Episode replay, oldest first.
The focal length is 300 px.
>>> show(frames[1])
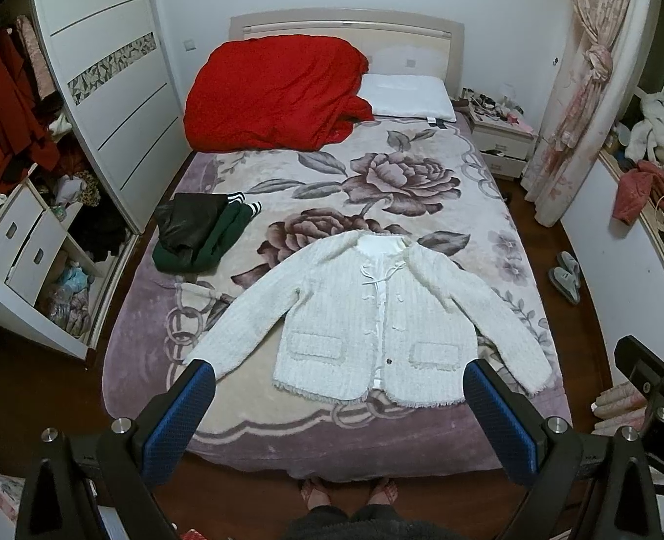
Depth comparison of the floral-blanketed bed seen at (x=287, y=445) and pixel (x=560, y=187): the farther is pixel (x=560, y=187).
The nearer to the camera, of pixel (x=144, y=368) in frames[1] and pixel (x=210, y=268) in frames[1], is pixel (x=144, y=368) in frames[1].
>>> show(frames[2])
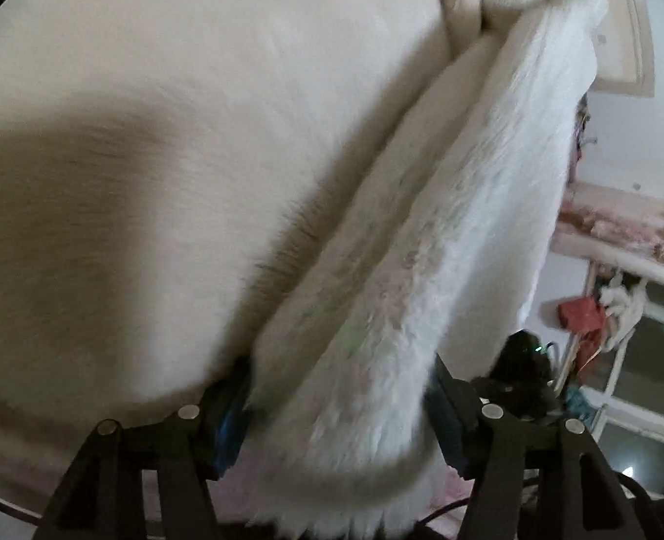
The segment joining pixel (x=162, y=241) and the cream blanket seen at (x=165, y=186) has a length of 1.5 cm.
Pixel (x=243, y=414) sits 8.8 cm from the camera.
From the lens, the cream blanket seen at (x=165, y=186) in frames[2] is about 6.7 cm away.
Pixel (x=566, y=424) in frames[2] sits 6.2 cm from the camera.
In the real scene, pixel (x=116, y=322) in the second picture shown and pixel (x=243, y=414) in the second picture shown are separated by 5.0 cm, point to point.
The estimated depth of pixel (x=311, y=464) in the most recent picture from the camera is 7.9 cm.
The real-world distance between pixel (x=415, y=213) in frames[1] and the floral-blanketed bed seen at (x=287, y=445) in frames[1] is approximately 81.1 cm.
